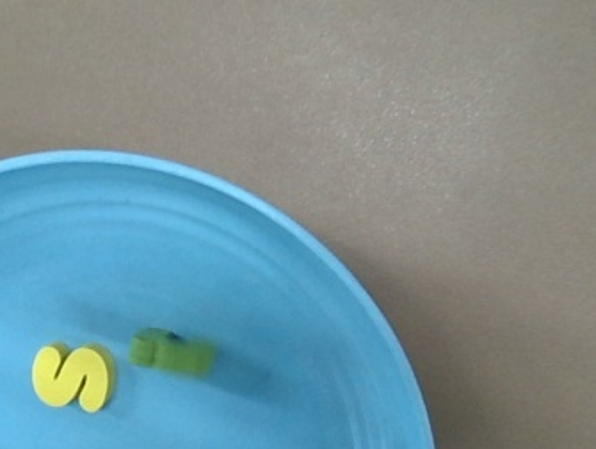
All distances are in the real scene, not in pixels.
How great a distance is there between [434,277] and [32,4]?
0.486 ft

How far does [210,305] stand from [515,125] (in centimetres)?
10.3

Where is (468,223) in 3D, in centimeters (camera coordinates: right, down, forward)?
(5.0, 0.0, 21.1)

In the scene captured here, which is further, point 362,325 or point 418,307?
point 418,307

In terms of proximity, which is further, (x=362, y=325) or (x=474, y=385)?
(x=474, y=385)

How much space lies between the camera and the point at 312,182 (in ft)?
0.69

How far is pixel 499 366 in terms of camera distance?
0.697 feet

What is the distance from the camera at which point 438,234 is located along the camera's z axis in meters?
0.21

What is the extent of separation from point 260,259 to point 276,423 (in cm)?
5.1

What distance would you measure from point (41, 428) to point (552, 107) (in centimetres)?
18.1

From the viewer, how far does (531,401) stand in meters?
0.21

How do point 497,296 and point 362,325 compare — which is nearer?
point 362,325

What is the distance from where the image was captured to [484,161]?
0.691 feet

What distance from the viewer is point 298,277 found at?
0.641 ft

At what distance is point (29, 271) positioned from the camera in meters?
0.20

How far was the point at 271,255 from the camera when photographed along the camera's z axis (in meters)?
0.20

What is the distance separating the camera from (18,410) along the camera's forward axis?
20.6 cm

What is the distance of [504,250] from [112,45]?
133 mm

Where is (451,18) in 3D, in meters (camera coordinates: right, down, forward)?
(0.043, -0.059, 0.209)

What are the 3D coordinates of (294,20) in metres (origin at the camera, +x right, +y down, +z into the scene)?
(-0.002, -0.060, 0.209)

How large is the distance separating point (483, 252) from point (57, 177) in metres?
0.13
